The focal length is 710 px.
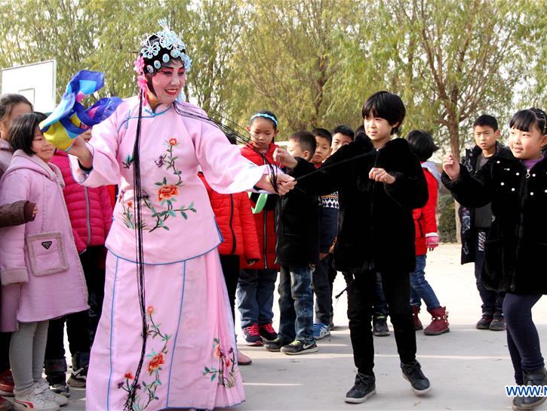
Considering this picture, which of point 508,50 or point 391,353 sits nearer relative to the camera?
point 391,353

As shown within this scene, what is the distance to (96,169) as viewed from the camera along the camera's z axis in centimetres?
356

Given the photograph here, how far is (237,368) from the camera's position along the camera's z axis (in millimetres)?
4097

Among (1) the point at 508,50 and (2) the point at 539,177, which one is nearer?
(2) the point at 539,177

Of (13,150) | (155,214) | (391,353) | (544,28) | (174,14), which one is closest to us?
(155,214)

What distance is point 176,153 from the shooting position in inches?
148

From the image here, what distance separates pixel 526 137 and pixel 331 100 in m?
15.6

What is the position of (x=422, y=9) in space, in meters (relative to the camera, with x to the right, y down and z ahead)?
(3.35, -4.39, 15.80)

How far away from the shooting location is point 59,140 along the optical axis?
10.9ft

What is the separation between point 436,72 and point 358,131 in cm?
1179

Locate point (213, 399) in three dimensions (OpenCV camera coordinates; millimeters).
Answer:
(-331, 1074, 3933)

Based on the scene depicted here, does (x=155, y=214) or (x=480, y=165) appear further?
(x=480, y=165)

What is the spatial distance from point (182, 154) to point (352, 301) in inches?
54.5

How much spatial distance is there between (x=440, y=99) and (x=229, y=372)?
42.4 feet

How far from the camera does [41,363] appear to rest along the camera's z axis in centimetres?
428

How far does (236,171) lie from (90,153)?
28.9 inches

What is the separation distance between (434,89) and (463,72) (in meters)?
0.75

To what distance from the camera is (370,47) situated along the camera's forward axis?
1611 cm

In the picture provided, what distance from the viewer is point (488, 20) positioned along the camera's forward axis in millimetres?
15538

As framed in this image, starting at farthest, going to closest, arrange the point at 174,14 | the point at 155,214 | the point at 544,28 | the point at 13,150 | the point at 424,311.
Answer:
the point at 174,14
the point at 544,28
the point at 424,311
the point at 13,150
the point at 155,214

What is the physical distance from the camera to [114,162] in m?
3.68

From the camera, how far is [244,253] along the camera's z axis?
17.3ft

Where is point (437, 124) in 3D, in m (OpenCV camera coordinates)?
(3.78, -1.86, 16.21)
